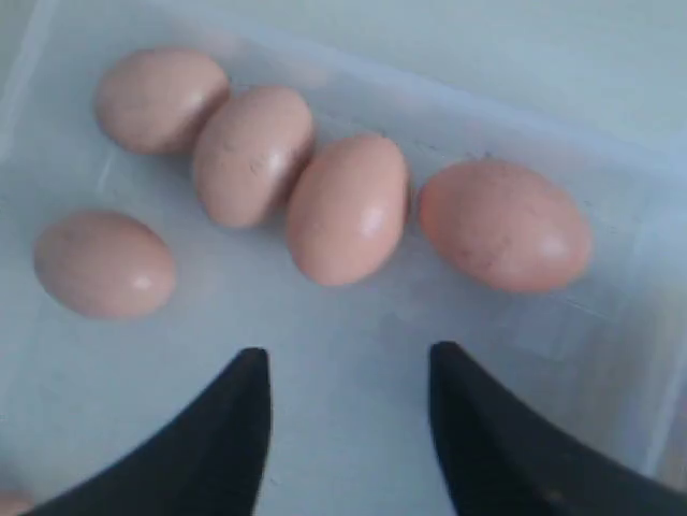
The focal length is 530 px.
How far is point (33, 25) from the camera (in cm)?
26.7
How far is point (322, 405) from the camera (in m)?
0.225
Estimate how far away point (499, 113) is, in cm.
22.0
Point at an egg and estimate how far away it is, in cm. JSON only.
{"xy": [101, 262], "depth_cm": 20.5}
